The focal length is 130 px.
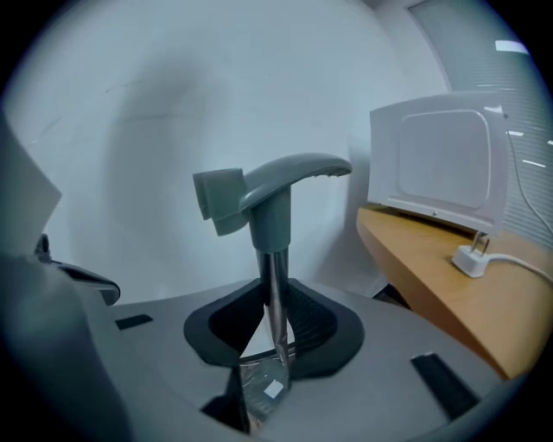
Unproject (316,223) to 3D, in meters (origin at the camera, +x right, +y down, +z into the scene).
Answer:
(0.109, 0.013, 0.357)

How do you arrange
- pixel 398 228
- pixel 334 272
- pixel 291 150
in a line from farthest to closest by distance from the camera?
pixel 334 272 → pixel 291 150 → pixel 398 228

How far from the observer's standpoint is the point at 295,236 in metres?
0.343

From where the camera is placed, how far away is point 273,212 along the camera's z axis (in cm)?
7.6

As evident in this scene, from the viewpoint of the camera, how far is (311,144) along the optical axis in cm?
28.6

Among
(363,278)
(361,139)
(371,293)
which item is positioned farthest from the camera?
(371,293)

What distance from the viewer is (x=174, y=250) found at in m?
0.237

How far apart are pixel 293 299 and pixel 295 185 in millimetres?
257

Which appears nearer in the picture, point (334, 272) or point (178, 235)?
point (178, 235)

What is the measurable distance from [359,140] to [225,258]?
20.36 inches

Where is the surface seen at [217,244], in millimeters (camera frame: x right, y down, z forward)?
(-135, 58, 271)

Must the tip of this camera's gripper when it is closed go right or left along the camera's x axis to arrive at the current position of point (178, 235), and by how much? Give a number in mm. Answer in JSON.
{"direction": "left", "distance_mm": 202}

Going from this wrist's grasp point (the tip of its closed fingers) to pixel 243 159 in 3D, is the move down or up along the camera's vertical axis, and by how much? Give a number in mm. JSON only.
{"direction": "up", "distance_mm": 172}

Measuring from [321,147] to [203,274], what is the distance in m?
0.433

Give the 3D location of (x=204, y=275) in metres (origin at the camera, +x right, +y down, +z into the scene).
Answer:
(-0.179, 0.139, 0.277)

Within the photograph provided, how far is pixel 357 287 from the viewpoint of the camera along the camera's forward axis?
572 millimetres

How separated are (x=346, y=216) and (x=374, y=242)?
270mm

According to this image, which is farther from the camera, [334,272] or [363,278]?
[363,278]

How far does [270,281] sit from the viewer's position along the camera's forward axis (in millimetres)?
91

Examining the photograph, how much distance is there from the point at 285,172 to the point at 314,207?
11.25 inches

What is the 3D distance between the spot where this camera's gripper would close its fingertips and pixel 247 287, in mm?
25

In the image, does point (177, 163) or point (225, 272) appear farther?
point (225, 272)

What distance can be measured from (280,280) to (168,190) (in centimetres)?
26.3

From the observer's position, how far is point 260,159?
256mm

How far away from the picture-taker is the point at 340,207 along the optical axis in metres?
0.377

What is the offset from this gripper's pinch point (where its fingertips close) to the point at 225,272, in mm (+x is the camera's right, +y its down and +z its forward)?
(-122, 80, 189)

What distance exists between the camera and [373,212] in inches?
10.43
